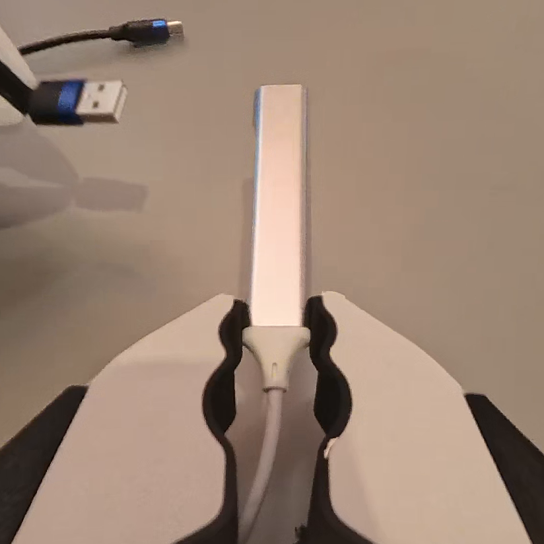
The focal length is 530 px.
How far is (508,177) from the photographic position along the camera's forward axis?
0.22m

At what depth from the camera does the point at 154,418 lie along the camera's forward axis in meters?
0.09

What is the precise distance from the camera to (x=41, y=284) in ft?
0.69

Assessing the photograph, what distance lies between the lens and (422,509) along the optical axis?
0.07 m

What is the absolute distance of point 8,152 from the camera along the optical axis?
24.2cm

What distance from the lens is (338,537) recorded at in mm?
65

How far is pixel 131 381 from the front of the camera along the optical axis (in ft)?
0.31

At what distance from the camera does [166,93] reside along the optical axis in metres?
0.25
